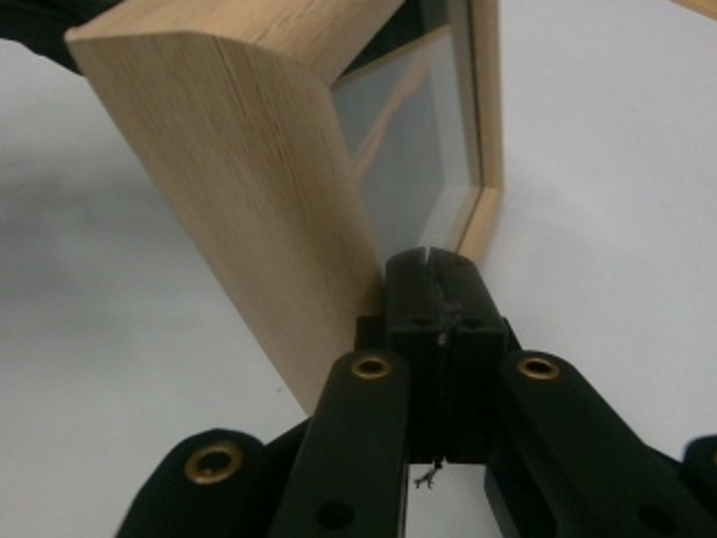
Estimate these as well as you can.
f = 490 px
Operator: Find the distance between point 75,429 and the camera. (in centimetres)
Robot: 15.2 cm.
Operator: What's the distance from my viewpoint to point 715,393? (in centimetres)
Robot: 15.3 cm.
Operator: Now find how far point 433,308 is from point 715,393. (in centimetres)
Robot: 12.8 cm.
